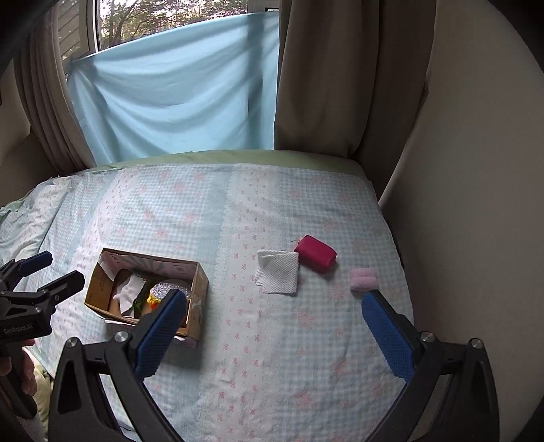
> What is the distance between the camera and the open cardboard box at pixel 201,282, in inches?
around 17.8 inches
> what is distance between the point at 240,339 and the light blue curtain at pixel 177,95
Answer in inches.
around 42.3 inches
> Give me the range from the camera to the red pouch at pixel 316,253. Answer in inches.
around 20.8 inches
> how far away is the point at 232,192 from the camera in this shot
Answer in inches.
around 27.4 inches
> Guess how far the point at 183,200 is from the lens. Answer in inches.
around 26.6 inches
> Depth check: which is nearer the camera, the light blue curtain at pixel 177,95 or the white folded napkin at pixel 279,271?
the white folded napkin
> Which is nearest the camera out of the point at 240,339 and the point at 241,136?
the point at 240,339
